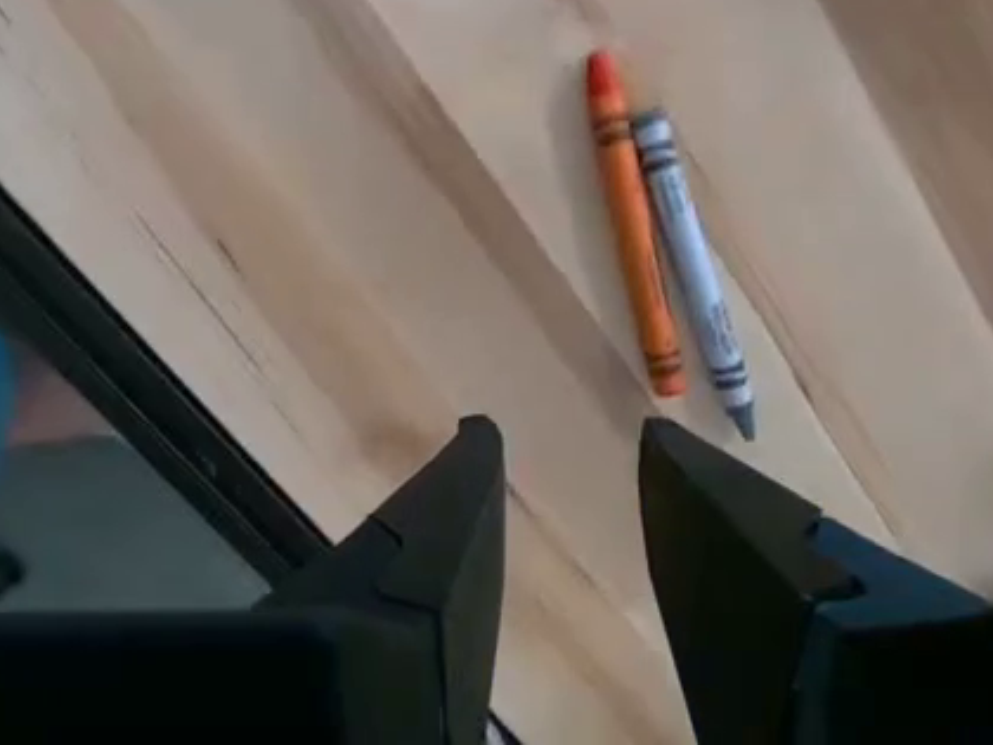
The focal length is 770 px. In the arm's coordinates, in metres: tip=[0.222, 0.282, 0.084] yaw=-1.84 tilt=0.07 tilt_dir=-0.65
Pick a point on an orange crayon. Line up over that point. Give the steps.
Orange crayon: pixel (632, 223)
Spot straight below the gripper: (544, 290)
Gap right in the picture ≈ 0.020 m
Gap up in the picture ≈ 0.018 m
Picture right, in the arm's axes = (cos(yaw), sin(yaw)) = (cos(-1.84), sin(-1.84)) = (-0.266, -0.964)
Picture up, in the arm's axes = (-sin(yaw), cos(yaw)) = (0.964, -0.266)
Move = gap right · picture right + gap up · picture up = 0.020 · (-0.266, -0.964) + 0.018 · (0.964, -0.266) = (0.012, -0.024) m
Target = tip + move = (0.222, 0.282) + (0.012, -0.024) = (0.234, 0.258) m
Length of the move = √(0.012² + (-0.024)²) = 0.027 m
Lined up to begin with (within 0.02 m)? 0.027 ≥ 0.02, so no
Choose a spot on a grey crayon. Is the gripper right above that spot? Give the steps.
Grey crayon: pixel (691, 273)
Spot straight below the gripper: (544, 290)
Gap right in the picture ≈ 0.036 m
Gap up in the picture ≈ 0.006 m
Picture right, in the arm's axes = (cos(yaw), sin(yaw)) = (cos(-1.84), sin(-1.84)) = (-0.266, -0.964)
Picture up, in the arm's axes = (-sin(yaw), cos(yaw)) = (0.964, -0.266)
Move = gap right · picture right + gap up · picture up = 0.036 · (-0.266, -0.964) + 0.006 · (0.964, -0.266) = (-0.004, -0.036) m
Target = tip + move = (0.222, 0.282) + (-0.004, -0.036) = (0.218, 0.246) m
Length of the move = √((-0.004)² + (-0.036)²) = 0.036 m
Lined up (within 0.02 m)? 0.036 ≥ 0.02, so no
